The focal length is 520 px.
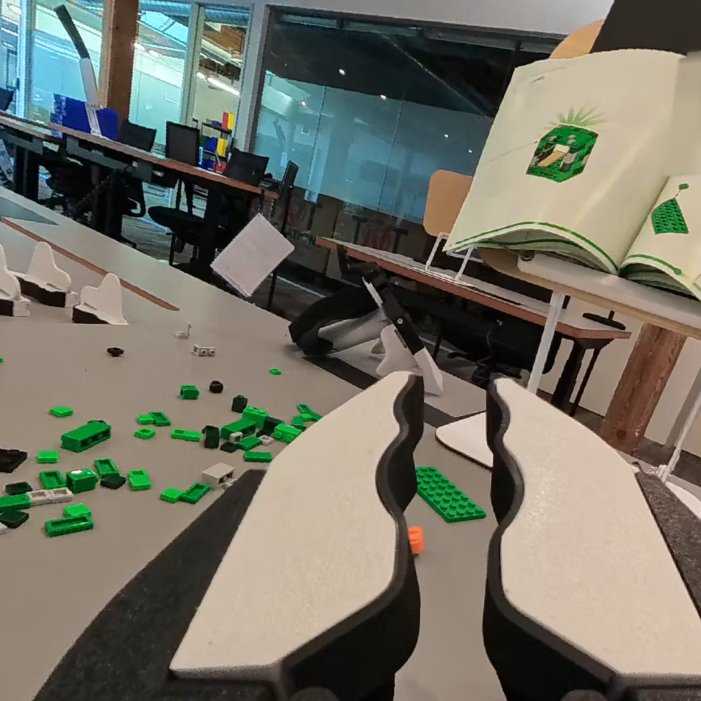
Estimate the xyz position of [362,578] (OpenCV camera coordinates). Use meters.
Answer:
(0.002, 0.033, 0.071)

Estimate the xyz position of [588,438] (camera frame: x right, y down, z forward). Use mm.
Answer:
(47, 17, 94)

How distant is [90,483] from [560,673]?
263 millimetres

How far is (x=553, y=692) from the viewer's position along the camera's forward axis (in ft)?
0.197

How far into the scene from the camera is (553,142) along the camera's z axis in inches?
16.27

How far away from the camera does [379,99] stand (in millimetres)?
5065

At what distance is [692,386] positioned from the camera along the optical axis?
3159 millimetres

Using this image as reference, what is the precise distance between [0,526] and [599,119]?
0.445m

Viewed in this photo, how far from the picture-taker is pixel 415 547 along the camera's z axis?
260mm

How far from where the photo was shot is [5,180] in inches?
188.36

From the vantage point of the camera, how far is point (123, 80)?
5.145m

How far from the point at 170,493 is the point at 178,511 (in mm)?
12

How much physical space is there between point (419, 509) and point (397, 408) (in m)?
0.227

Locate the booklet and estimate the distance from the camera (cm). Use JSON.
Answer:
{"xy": [584, 177], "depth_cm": 37.9}

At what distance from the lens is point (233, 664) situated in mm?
62
